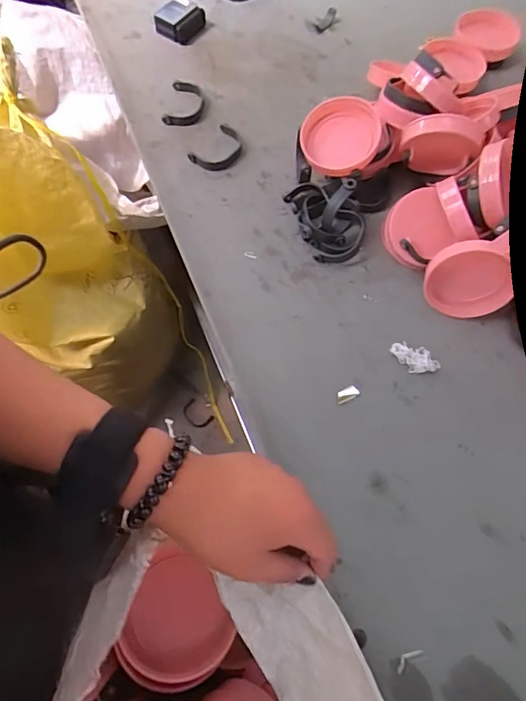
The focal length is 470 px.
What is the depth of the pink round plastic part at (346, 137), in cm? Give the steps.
Edges: (299, 135), (383, 135)
Real size ~ 10.8 cm
Size in the image = 383 - 299 = 84 px
Depth = focal length * real size / size in the image = 470 * 10.8 / 84 = 60.4 cm
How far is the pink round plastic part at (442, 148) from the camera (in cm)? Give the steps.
Edges: (400, 144), (485, 144)
Real size ~ 10.4 cm
Size in the image = 485 - 400 = 85 px
Depth = focal length * real size / size in the image = 470 * 10.4 / 85 = 57.5 cm
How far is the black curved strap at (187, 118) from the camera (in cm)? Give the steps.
Edges: (193, 83), (179, 126)
Real size ~ 6.8 cm
Size in the image = sqrt((193 - 179)**2 + (126 - 83)**2) = 45 px
Depth = focal length * real size / size in the image = 470 * 6.8 / 45 = 71.0 cm
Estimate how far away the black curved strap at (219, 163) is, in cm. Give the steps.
Edges: (195, 165), (235, 130)
Real size ~ 7.5 cm
Size in the image = sqrt((235 - 195)**2 + (165 - 130)**2) = 53 px
Depth = focal length * real size / size in the image = 470 * 7.5 / 53 = 66.5 cm
